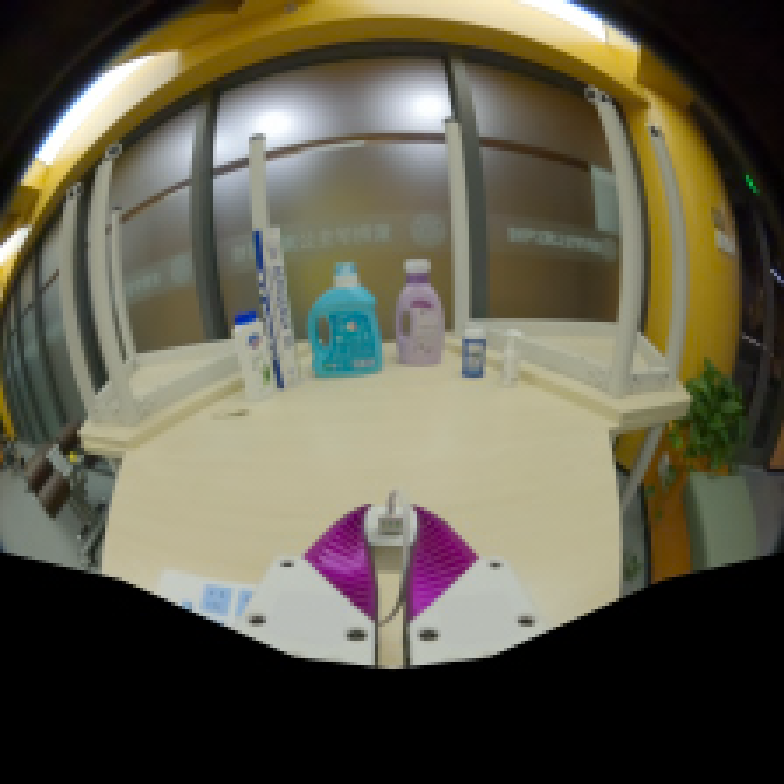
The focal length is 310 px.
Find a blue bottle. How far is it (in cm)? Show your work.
Location: (351, 348)
Endpoints: (309, 320), (376, 320)
Size in pixels = 376 - 309 = 67 px
Actual size ≈ 16.6 cm
Depth = focal length * actual size / size in pixels = 310 * 16.6 / 67 = 76.8 cm
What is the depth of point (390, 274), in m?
1.025
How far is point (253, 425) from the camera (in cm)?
57.1
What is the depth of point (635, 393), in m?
0.524
